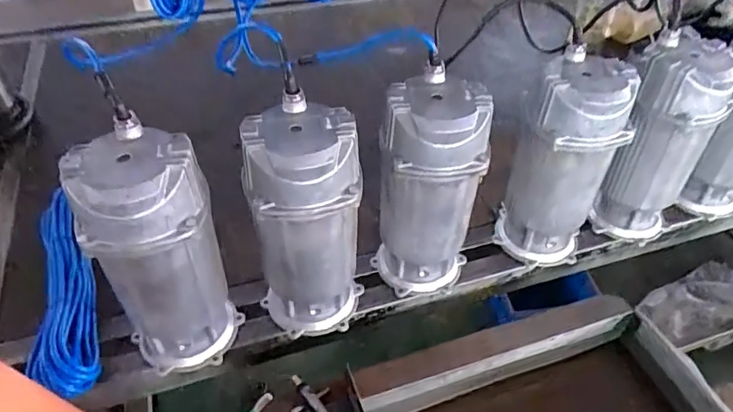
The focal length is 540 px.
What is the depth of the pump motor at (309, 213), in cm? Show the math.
Edges: (287, 92), (315, 336)
Actual size ≈ 30.2 cm
Apparent size = √((315 − 287)² + (336 − 92)²) = 246 px
Depth = focal length × actual size ÷ apparent size = 540 × 30.2 ÷ 246 = 66.3 cm
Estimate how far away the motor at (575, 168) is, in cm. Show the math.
Edges: (617, 57), (516, 258)
Actual size ≈ 31.6 cm
Apparent size = √((617 − 516)² + (258 − 57)²) = 225 px
Depth = focal length × actual size ÷ apparent size = 540 × 31.6 ÷ 225 = 75.8 cm
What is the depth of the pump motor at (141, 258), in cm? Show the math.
Edges: (115, 117), (186, 370)
Actual size ≈ 30.5 cm
Apparent size = √((186 − 115)² + (370 − 117)²) = 263 px
Depth = focal length × actual size ÷ apparent size = 540 × 30.5 ÷ 263 = 62.6 cm
